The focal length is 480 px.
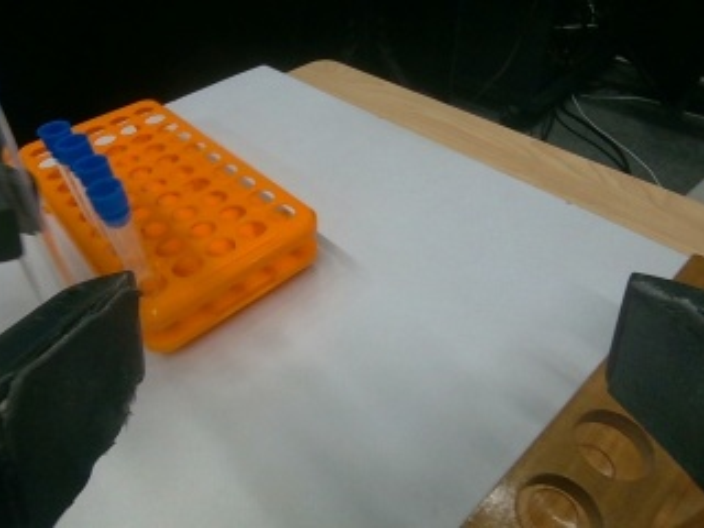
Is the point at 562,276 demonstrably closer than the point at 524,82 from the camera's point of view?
Yes

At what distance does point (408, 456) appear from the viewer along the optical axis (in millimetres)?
236

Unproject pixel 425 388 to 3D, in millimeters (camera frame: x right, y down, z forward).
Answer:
(40, 68, 263)

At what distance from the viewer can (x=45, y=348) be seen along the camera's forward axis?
0.195 ft

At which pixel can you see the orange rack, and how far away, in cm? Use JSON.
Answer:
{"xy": [223, 216], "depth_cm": 30.2}

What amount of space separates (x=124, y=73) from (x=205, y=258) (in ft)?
2.998

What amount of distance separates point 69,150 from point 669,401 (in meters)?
0.252

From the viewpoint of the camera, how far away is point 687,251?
359mm

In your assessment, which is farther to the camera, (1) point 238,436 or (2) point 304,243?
(2) point 304,243

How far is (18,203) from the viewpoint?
0.158 meters

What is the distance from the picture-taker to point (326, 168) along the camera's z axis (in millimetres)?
417

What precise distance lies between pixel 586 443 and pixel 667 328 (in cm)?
9.8

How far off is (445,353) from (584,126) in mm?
1675

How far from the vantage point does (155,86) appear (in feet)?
3.494

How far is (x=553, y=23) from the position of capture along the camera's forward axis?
1.435m

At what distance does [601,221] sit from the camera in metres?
0.355

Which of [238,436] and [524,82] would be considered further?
[524,82]

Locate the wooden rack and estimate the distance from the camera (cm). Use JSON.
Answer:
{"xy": [573, 463], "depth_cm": 14.8}

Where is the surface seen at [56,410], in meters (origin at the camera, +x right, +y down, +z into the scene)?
(-0.039, 0.019, 0.060)
